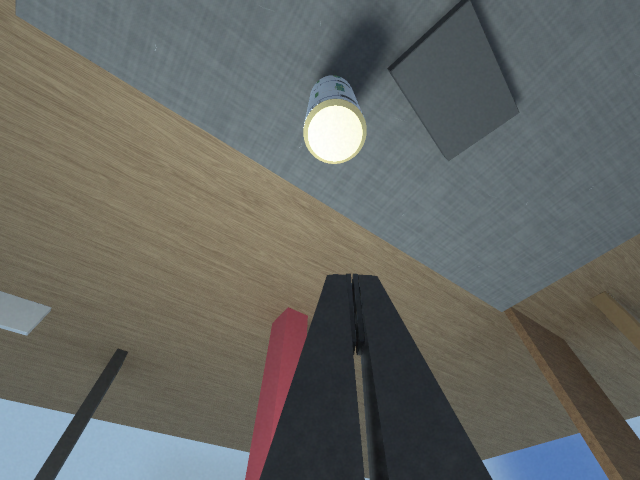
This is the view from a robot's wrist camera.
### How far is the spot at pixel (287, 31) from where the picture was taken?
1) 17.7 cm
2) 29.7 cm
2

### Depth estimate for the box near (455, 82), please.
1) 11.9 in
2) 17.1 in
1

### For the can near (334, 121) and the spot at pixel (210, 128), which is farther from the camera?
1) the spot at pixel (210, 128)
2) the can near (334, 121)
1

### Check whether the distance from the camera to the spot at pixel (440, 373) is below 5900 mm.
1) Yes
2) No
1

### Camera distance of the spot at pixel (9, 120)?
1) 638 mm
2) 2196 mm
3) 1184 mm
3

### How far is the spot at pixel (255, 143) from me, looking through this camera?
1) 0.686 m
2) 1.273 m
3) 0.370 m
3

